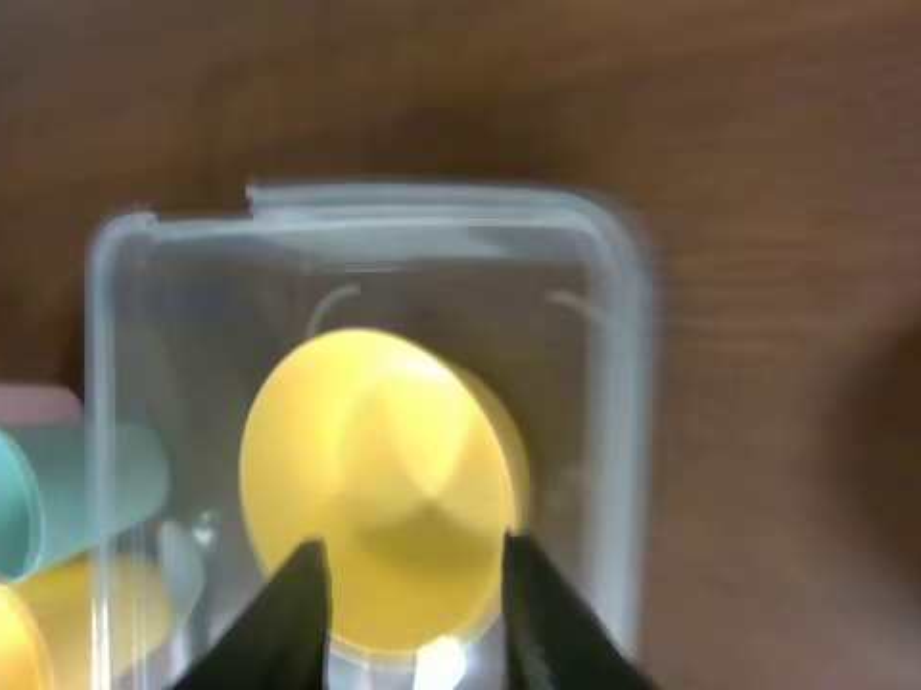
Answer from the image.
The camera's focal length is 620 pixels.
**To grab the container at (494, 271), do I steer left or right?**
I'm going with right.

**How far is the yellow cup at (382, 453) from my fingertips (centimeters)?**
roughly 17.6 cm

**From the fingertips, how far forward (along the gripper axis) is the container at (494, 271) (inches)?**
Approx. 6.6 in.

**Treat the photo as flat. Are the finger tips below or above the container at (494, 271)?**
In the photo, the finger tips are below the container at (494, 271).

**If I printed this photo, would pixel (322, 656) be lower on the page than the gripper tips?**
Yes.

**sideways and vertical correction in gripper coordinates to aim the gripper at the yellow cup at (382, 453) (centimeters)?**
The gripper should go 0.9 cm to the left and 8.5 cm down.

